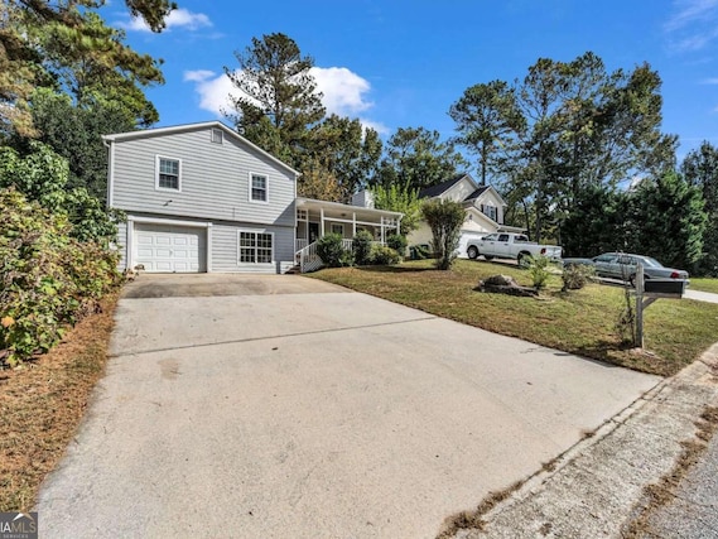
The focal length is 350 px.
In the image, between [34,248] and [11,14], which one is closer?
[34,248]

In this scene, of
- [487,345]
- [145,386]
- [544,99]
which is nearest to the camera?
[145,386]

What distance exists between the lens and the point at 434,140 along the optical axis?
37.4 m

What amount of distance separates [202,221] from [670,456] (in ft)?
50.3

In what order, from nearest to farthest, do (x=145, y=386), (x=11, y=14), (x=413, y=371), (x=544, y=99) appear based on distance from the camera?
1. (x=145, y=386)
2. (x=413, y=371)
3. (x=11, y=14)
4. (x=544, y=99)

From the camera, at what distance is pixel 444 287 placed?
433 inches

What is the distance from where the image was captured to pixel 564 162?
103ft

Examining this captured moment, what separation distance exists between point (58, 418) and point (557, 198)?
3613 cm

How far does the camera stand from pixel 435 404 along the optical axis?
3.63 meters

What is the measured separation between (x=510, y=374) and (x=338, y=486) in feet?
10.4

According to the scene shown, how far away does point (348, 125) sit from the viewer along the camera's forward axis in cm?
3528

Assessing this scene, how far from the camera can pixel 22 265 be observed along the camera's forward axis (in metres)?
3.47

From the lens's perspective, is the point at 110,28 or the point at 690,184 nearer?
the point at 110,28

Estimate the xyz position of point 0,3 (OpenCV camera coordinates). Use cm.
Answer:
(-823, -611, 815)

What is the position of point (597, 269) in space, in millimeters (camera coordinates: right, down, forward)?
(11883, -8, 17584)

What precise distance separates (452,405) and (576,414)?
1.29 meters

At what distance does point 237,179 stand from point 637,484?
1594 cm

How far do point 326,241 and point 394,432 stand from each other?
1354 centimetres

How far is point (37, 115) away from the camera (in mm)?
15510

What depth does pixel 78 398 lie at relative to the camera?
10.7ft

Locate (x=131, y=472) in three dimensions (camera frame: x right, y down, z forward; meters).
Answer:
(-1.51, 1.34, 2.35)

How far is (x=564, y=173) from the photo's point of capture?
31097mm

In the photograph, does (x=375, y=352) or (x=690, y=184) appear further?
(x=690, y=184)
